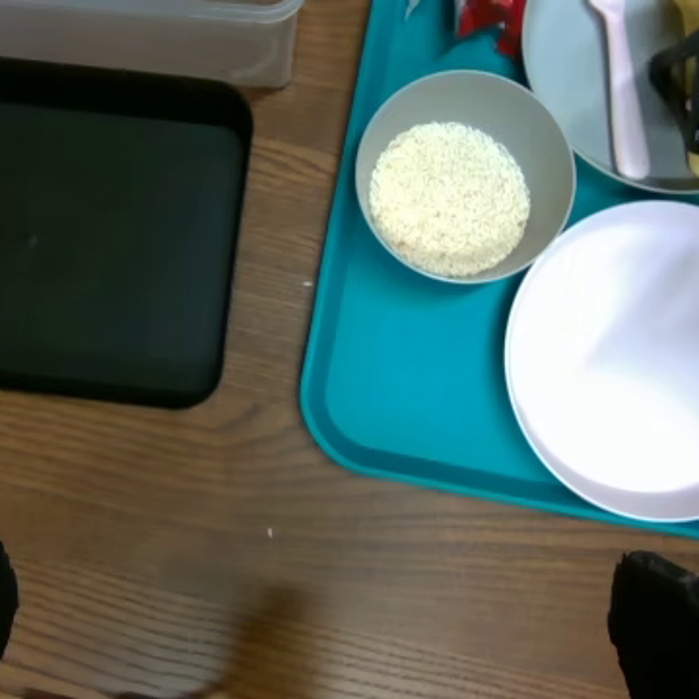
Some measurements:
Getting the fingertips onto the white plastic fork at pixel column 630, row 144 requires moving 19 centimetres to the right, 2 centimetres up and 33 centimetres forward.
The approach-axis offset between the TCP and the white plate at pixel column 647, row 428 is 25 centimetres.
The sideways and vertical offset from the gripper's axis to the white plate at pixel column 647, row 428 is 20 centimetres to the right and 14 centimetres down.
